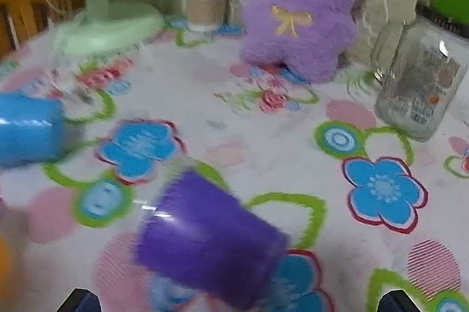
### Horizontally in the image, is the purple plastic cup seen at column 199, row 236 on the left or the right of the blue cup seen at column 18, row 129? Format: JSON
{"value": "right"}

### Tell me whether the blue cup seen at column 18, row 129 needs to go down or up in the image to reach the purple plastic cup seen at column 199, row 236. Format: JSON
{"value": "down"}

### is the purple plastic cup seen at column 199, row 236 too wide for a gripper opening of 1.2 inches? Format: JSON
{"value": true}

